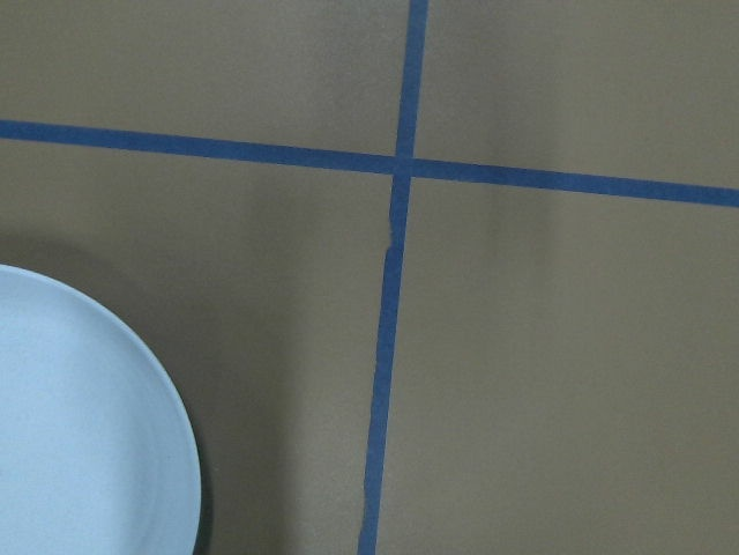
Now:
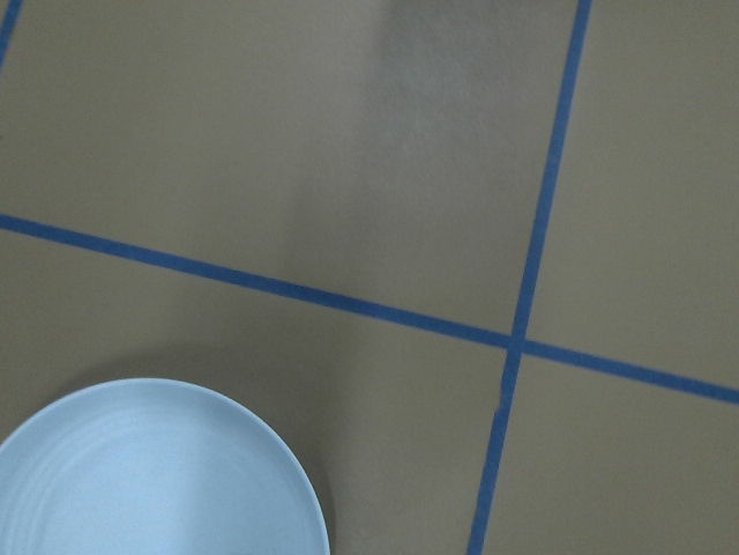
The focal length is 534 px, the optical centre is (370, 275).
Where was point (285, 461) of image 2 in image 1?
[130, 342]
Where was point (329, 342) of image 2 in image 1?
[171, 196]
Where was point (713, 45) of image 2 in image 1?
out of view
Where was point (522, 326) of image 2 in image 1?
[407, 144]
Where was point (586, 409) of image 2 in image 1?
[496, 233]
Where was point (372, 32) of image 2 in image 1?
out of view
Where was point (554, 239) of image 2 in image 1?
[437, 26]
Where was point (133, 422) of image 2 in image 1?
out of view
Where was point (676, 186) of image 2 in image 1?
out of view
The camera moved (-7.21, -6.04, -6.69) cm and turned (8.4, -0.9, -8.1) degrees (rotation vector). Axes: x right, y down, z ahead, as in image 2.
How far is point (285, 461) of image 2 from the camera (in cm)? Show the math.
Match in image 1: (130, 342)
Lens distortion: small
Corrected for the turn = (130, 342) rotated by (-8.4, 0.9, 8.1) degrees = (121, 387)
Disparity in x = 121 - 285 = -164 px
Pixels from centre = 121 - 370 = -249 px
Depth = (focal length * move right - pixels from centre * move ahead) / disparity = (534 * (-7.21) - (-249) * (-6.69)) / (-164) = (-3850.14 - 1665.81) / (-164) = -5515.95 / (-164) = 33.6 cm
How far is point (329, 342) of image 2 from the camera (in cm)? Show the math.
Match in image 1: (171, 196)
Lens distortion: small
Corrected for the turn = (171, 196) rotated by (-8.4, 0.9, 8.1) degrees = (191, 249)
Disparity in x = 191 - 329 = -138 px
Pixels from centre = 191 - 370 = -179 px
Depth = (focal length * move right - pixels from centre * move ahead) / disparity = (534 * (-7.21) - (-179) * (-6.69)) / (-138) = (-3850.14 - 1197.51) / (-138) = -5047.65 / (-138) = 36.6 cm
